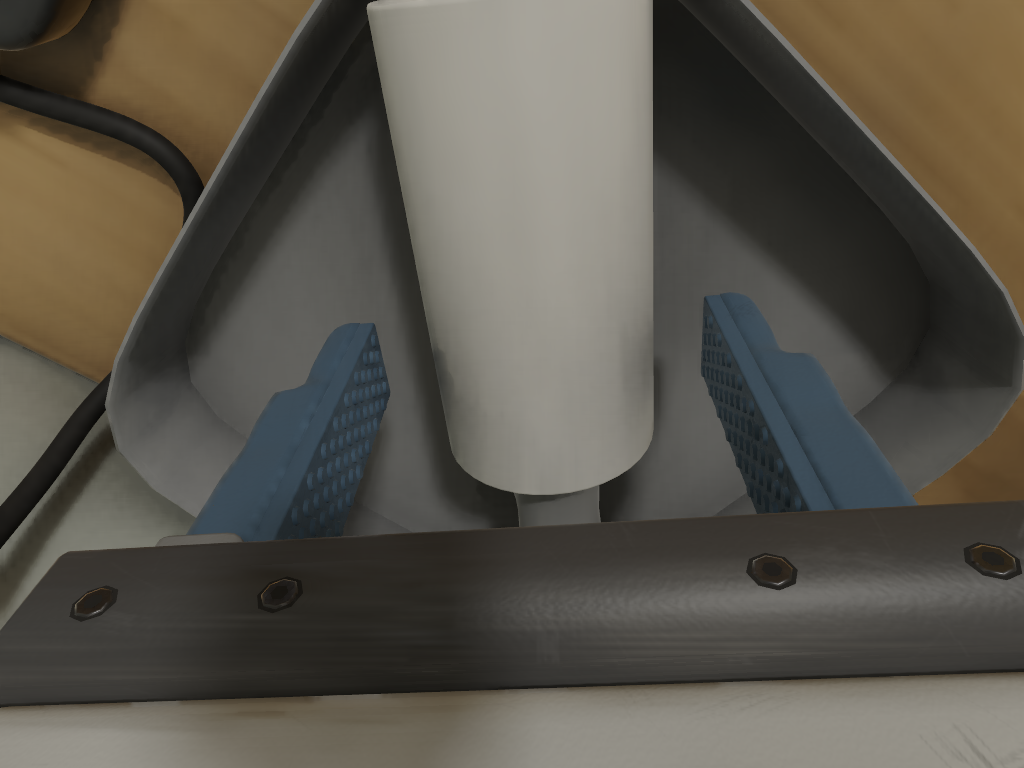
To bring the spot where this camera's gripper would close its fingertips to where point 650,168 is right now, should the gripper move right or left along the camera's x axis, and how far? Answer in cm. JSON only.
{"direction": "right", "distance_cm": 2.0}

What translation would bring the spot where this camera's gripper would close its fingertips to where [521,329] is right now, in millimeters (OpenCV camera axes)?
(-5, -2, -28)

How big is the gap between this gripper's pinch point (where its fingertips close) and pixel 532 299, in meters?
0.03

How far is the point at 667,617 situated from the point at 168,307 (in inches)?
6.12

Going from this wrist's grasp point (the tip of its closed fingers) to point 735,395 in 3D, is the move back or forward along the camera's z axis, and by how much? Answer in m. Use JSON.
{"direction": "back", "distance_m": 0.034}

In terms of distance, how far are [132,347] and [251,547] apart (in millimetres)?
114

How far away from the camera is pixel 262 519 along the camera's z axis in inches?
4.11

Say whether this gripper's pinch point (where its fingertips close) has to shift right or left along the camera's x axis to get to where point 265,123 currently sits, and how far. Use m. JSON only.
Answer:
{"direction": "left", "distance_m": 0.057}

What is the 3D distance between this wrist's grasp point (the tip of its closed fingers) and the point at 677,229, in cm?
5.2

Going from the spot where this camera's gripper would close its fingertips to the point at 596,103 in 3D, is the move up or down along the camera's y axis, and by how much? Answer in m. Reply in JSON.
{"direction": "up", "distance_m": 0.038}

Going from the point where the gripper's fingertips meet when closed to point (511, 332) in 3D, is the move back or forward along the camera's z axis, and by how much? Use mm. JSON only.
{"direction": "back", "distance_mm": 28}

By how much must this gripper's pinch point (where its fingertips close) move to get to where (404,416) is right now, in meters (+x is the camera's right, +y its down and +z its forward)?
(-0.041, 0.019, 0.057)

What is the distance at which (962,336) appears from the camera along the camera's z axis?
0.18 meters

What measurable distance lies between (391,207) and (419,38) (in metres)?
0.07

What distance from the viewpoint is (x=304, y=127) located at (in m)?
0.17

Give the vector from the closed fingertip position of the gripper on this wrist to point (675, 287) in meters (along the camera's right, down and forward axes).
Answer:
(0.039, -0.018, 0.028)

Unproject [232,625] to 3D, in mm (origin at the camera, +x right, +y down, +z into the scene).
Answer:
(-28, 24, 70)

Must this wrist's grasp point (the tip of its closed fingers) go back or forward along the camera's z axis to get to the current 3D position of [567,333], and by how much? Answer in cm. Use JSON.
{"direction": "back", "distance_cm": 2.8}

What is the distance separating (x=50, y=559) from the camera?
0.18 m

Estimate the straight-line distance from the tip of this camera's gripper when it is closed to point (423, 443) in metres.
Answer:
0.08
